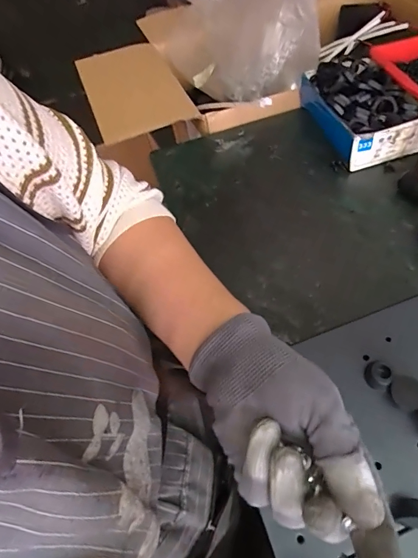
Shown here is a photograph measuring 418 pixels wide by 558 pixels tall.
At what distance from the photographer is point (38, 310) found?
0.197 meters

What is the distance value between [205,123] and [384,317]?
35.6cm

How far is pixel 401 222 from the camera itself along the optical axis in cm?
39.1

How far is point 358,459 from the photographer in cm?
17.7

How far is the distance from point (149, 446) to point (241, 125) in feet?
1.405

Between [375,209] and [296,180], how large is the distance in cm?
10.3

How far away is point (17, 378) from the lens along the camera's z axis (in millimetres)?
193

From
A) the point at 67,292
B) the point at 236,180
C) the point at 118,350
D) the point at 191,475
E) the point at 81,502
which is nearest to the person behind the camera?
the point at 81,502

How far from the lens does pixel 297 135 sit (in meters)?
0.501

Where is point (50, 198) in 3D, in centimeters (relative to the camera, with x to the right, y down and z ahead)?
(-9.6, -5.0, 24.5)

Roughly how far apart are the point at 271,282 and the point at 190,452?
0.180m

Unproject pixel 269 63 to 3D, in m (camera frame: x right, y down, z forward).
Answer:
(0.098, -0.329, 0.557)

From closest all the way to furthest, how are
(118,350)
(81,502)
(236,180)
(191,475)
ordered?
(81,502), (118,350), (191,475), (236,180)

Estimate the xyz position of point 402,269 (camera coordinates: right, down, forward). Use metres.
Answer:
(0.202, -0.009, 0.358)

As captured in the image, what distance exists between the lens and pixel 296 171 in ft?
1.507

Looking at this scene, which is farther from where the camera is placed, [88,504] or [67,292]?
[67,292]

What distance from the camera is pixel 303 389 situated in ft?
0.647

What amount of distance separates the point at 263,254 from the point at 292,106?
26.4cm

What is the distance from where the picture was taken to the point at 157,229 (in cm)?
31.8

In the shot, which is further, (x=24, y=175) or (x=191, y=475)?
(x=191, y=475)

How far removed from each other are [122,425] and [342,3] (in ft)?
2.799

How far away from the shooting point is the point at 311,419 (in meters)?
0.192

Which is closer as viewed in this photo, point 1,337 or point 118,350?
point 1,337
